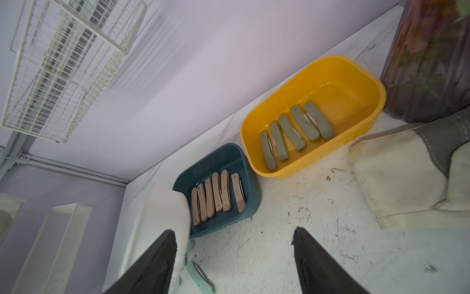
- If you stood behind the camera looking the way it points, which hand would be on the side of the striped work glove @ 407,173: left or right?
= right
- To tow the yellow box @ 317,64 toward the nearer side edge of the picture, do you pull it left?
= no
